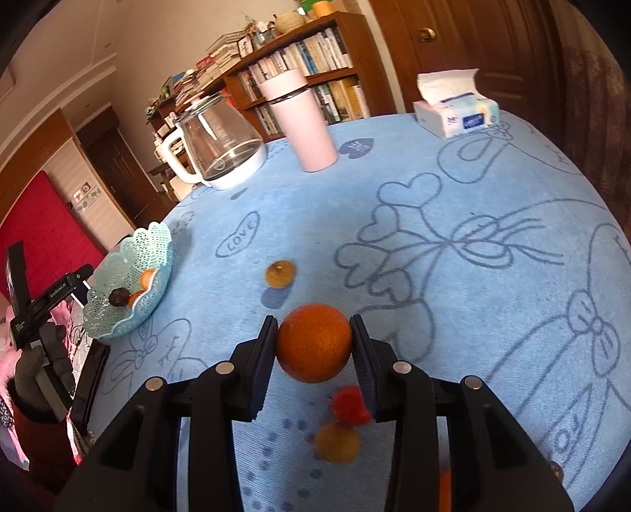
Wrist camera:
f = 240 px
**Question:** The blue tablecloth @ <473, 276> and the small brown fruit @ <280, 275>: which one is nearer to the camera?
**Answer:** the blue tablecloth

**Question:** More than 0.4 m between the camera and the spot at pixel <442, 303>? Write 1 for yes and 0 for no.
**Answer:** 0

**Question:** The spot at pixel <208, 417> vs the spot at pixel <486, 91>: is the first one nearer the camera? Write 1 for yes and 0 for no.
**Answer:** 1

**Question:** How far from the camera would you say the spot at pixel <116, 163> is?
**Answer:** around 3.76 m

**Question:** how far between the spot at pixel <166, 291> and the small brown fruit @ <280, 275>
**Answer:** around 0.20 m

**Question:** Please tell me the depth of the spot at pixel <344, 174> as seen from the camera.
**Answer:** around 0.32 m

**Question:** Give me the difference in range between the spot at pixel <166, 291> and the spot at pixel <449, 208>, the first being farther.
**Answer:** around 0.09 m

